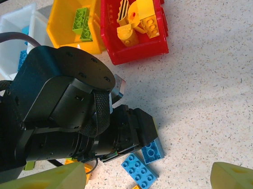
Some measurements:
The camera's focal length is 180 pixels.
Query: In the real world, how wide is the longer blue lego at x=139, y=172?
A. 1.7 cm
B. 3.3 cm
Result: B.
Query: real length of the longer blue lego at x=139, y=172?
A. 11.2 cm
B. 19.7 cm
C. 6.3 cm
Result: C.
